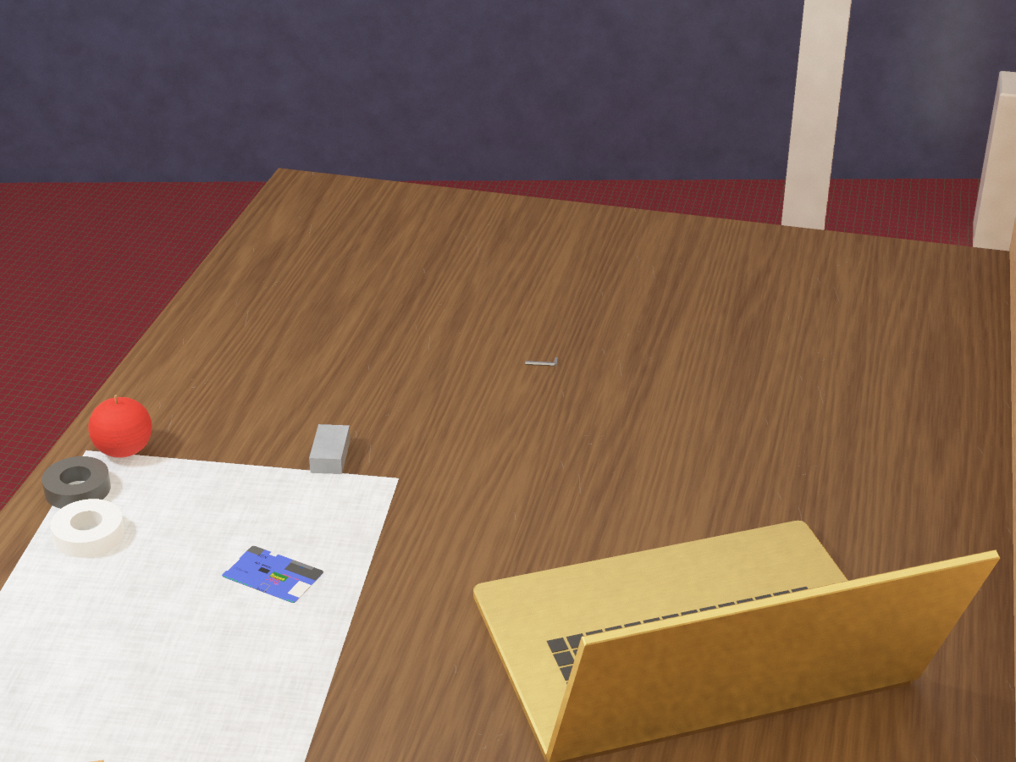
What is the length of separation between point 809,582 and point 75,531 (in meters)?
0.725

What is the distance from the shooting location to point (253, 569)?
1.640 meters

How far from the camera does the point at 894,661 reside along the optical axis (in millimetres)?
1452

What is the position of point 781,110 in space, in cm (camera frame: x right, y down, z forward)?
(64.8, -64.2, 395.1)

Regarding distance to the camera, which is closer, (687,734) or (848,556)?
(687,734)

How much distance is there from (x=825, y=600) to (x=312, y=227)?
112.7 cm

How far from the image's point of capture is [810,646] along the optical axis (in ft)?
4.495

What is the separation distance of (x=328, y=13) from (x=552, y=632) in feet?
8.326

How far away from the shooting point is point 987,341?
6.549 ft

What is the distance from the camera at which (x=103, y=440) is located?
1.762 meters

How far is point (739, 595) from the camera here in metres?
1.592

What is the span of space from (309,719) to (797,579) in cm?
48.9

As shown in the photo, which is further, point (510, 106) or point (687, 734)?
point (510, 106)

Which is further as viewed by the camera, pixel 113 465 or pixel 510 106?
pixel 510 106

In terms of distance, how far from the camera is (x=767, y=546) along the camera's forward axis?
65.12 inches

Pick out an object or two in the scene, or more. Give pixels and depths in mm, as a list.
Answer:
- block [329,449]: 1776 mm
- laptop [713,646]: 1314 mm

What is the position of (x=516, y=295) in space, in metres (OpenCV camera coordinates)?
(0.010, -0.106, 2.084)

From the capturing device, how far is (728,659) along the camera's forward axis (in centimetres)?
134.5
